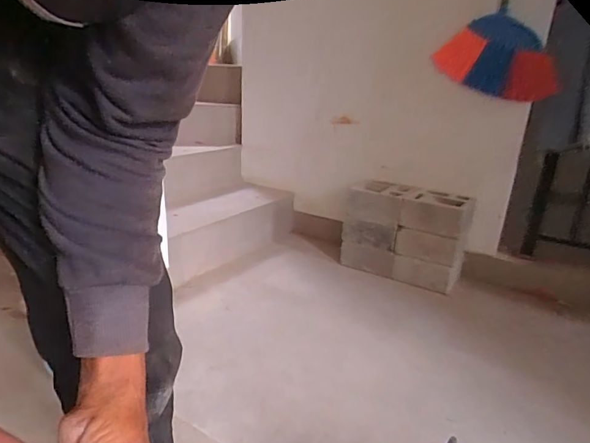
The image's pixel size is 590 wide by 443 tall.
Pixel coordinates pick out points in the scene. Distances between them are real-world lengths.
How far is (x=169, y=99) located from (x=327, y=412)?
77.3 cm

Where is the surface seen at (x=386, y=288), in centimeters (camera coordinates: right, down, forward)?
(30.5, 22.6, 139.4)

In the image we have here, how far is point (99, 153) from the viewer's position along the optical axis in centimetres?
32.5

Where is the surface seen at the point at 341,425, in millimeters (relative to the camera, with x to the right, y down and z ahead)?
(97, 422, 841)

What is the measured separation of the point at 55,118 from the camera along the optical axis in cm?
33.5

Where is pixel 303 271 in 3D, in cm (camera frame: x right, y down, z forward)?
(3.1, 17.8, 147.0)

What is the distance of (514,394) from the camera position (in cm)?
92.3

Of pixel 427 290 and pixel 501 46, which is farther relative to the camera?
pixel 427 290

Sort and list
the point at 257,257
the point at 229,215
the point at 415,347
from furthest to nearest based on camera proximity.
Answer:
1. the point at 229,215
2. the point at 257,257
3. the point at 415,347

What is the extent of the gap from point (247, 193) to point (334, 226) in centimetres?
43.5

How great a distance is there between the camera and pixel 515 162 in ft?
4.24

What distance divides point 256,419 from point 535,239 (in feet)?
3.37

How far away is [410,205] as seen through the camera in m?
1.35

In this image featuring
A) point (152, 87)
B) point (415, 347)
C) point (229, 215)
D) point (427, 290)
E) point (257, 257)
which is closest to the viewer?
point (152, 87)

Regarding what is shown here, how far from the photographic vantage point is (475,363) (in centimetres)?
105.9

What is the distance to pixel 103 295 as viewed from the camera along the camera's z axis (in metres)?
0.31

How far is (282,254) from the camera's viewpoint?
1551 millimetres

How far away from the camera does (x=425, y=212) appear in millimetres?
1318

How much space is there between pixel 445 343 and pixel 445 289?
0.638 feet

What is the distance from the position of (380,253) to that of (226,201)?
2.309 feet

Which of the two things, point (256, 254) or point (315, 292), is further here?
point (256, 254)

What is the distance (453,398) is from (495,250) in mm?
689

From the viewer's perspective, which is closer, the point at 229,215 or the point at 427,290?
the point at 427,290
